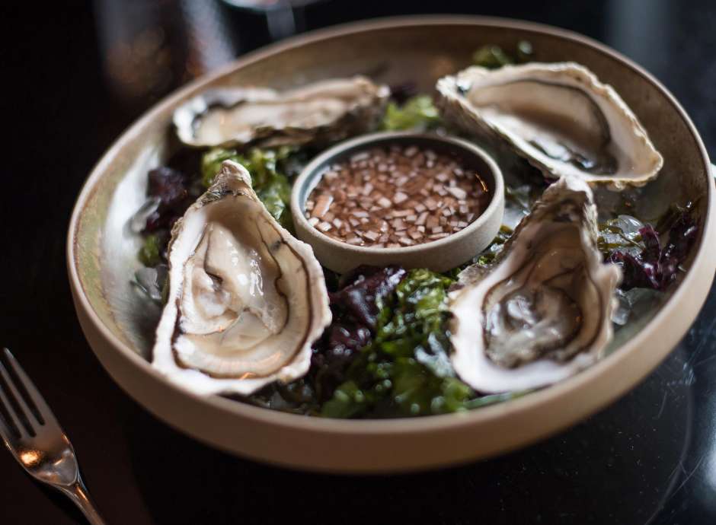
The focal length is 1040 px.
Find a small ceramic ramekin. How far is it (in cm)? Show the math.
Position in the image: (402, 255)
Endpoints: (292, 214), (503, 203)
Apparent span = sqrt((503 - 292)^2 + (214 - 203)^2) = 211 px
True span: about 8.1 cm
Depth = focal length * true span / apparent span = 1040 * 8.1 / 211 = 39.9 cm
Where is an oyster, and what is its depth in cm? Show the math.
Position in the image: (237, 295)
Endpoints: (237, 165), (239, 393)
Apparent span = sqrt((239 - 237)^2 + (393 - 165)^2) = 228 px
True span: about 8.2 cm
Depth = focal length * true span / apparent span = 1040 * 8.2 / 228 = 37.4 cm
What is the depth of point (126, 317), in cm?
38.8
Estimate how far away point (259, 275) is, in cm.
38.4
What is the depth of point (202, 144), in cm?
46.5
